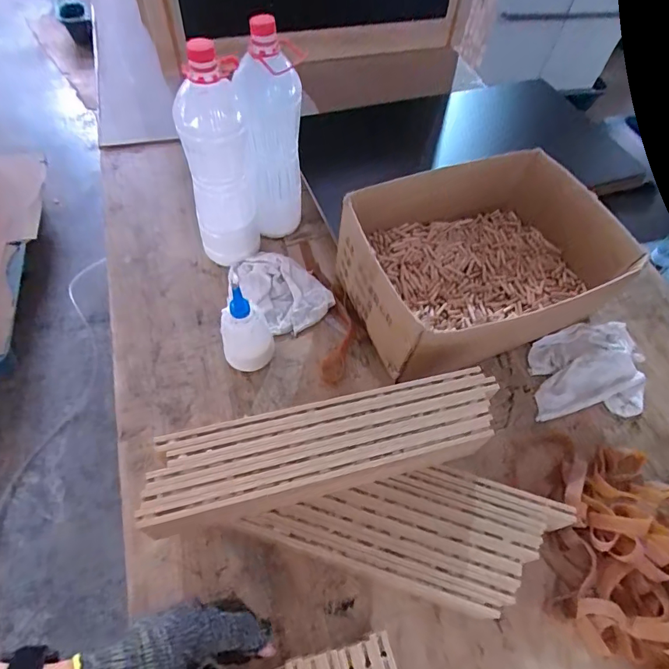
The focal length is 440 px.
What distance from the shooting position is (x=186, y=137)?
21.01 inches

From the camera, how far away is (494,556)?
1.476 ft

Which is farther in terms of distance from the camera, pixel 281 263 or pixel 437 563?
pixel 281 263

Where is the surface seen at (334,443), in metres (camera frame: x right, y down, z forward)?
(0.000, 0.107, 0.436)

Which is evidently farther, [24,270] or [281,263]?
[24,270]

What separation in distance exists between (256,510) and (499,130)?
1856 mm

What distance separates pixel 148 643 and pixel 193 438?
0.530 feet

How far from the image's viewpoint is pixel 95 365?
1.495 meters

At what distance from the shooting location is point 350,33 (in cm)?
104.3

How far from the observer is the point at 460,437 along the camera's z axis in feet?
1.467

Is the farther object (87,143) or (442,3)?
(87,143)

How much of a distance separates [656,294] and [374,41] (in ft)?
2.853

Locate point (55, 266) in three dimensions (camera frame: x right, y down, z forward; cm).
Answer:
(-99.1, -24.3, 157.6)

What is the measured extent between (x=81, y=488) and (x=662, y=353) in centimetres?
144.5

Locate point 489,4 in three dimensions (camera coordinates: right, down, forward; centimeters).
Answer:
(72.0, -153.4, 206.3)

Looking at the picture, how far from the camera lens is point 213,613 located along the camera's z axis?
0.377m

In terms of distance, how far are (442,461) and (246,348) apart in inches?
10.62

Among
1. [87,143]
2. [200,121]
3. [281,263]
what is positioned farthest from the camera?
[87,143]

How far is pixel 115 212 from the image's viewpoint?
2.532ft

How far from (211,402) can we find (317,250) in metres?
0.320

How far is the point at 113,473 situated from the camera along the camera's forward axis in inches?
51.98

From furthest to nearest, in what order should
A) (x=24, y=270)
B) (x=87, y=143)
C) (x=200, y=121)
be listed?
(x=87, y=143) > (x=24, y=270) > (x=200, y=121)

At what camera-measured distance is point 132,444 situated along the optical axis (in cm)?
55.3
